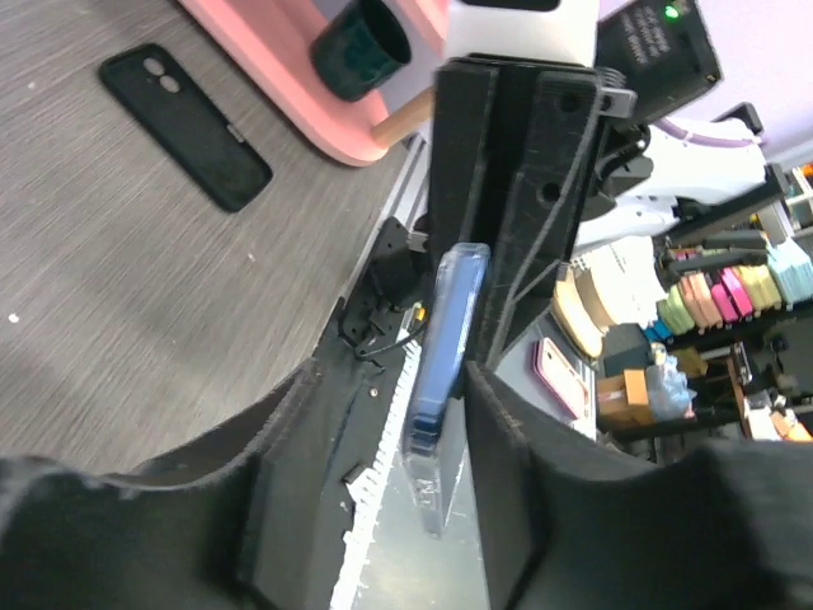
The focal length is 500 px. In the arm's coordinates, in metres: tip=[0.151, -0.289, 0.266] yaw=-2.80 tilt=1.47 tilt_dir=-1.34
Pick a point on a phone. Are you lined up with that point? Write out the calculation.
Phone: at (142, 76)
Going straight down, the gripper lands at: (396, 368)
Error right in the picture ~ -0.059 m
Error up in the picture ~ 0.319 m
Picture right, in the arm's axes = (cos(yaw), sin(yaw)) = (cos(-2.80), sin(-2.80)) = (-0.942, -0.335)
Picture up, in the arm's axes = (-sin(yaw), cos(yaw)) = (0.335, -0.942)
Move = error right * picture right + error up * picture up = -0.059 * (-0.942, -0.335) + 0.319 * (0.335, -0.942) = (0.162, -0.281) m
Goal = tip + move = (0.151, -0.289) + (0.162, -0.281) = (0.313, -0.570) m
Length of the move = sqrt(0.162**2 + (-0.281)**2) = 0.324 m
Lined up (within 0.02 m)? 0.324 >= 0.02, so no
